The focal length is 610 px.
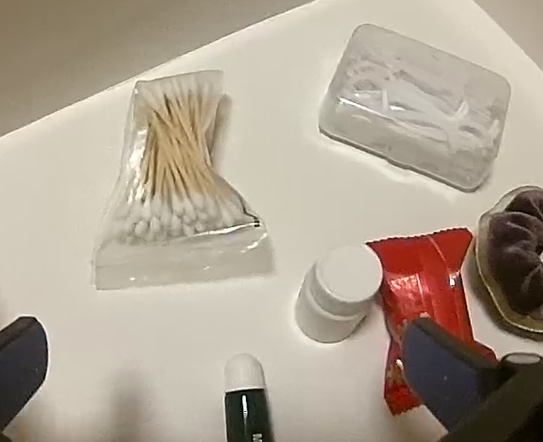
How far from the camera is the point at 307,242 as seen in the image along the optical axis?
0.28m

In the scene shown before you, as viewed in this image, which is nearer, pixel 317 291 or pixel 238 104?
pixel 317 291

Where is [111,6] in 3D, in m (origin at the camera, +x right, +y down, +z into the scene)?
(-0.073, -0.098, 0.262)

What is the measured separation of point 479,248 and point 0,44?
226 mm

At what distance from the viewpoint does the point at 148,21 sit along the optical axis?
0.28 metres

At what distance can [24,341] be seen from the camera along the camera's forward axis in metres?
0.12

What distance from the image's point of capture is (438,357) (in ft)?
0.39

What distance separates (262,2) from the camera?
12.62 inches

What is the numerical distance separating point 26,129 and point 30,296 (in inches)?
3.53

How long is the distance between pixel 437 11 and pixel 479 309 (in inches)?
7.56

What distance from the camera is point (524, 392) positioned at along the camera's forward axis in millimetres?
85

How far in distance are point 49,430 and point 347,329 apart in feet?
0.42

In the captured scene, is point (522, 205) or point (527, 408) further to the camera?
point (522, 205)

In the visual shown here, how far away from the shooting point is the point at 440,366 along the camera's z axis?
118 mm

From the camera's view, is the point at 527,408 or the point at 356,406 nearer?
the point at 527,408

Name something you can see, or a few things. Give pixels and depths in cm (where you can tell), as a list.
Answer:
- clear floss-pick case (414, 114)
- dark scrunchie (536, 262): 24.1 cm
- green lip-balm tube (255, 426): 22.5 cm
- red packet (425, 302)
- white bottle (339, 291): 22.0 cm

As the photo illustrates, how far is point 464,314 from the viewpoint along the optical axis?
23.6cm

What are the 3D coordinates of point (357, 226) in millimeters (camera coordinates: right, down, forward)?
(40, 3, 283)
